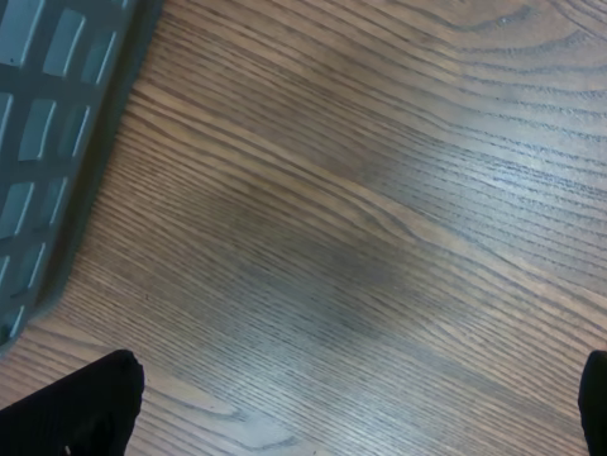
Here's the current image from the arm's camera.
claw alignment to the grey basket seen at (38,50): 0.116 m to the left, then 0.065 m up.
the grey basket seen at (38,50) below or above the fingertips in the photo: Above.
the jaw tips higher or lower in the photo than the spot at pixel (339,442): Higher.
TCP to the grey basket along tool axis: 0.092 m.
